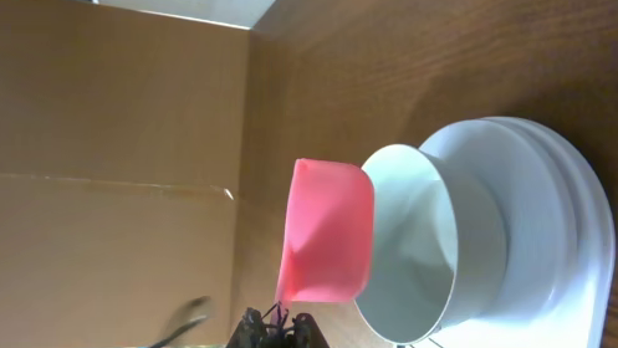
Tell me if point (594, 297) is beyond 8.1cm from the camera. Yes
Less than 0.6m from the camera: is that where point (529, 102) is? Yes
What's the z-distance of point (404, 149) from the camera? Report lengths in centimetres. 25cm
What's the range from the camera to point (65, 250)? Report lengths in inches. 35in
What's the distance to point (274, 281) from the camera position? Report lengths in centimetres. 71cm
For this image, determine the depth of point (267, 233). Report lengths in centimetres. 77cm
